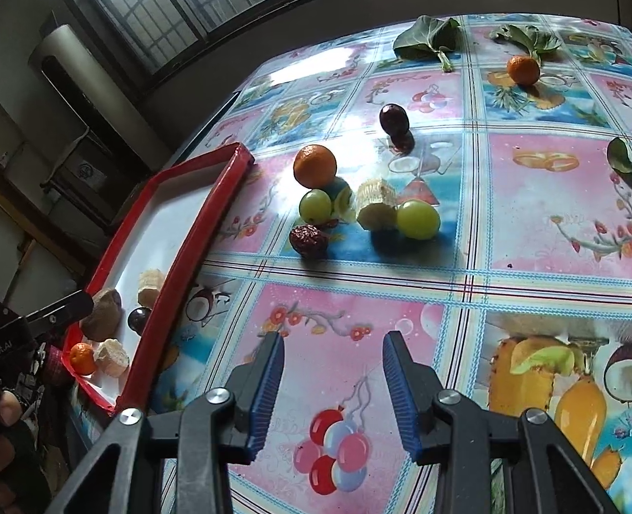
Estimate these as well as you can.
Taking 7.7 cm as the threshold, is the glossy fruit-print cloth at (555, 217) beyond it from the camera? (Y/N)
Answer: Y.
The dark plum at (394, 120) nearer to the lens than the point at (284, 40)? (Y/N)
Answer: Y.
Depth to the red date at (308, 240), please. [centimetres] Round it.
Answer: About 19 cm.
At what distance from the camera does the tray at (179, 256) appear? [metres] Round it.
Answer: About 0.23 m.
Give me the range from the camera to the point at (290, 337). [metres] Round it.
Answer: About 0.18 m.
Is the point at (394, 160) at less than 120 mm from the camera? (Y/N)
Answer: N.
